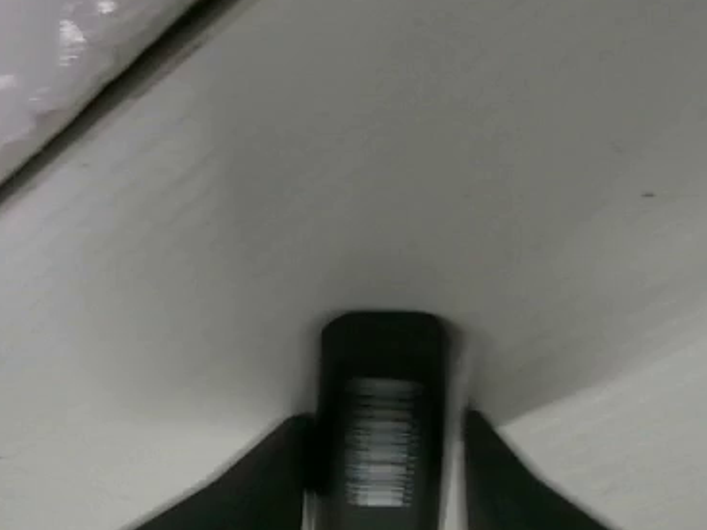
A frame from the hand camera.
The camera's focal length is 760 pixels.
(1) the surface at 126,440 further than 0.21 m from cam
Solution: no
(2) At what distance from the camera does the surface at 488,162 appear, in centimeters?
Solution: 11.2 cm
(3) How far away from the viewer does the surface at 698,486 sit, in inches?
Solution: 6.1 in
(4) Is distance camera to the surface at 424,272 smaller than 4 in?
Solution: no
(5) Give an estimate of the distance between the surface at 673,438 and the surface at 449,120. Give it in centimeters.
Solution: 8.4 cm
